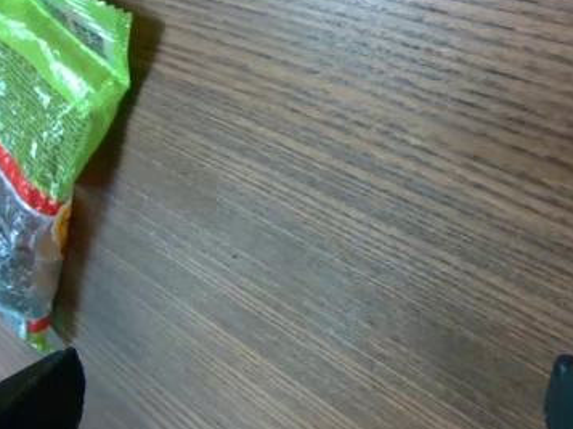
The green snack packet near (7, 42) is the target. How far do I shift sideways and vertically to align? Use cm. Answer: left 11.5 cm and up 4.1 cm
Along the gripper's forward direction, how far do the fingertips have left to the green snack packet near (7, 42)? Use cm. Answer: 12.4 cm
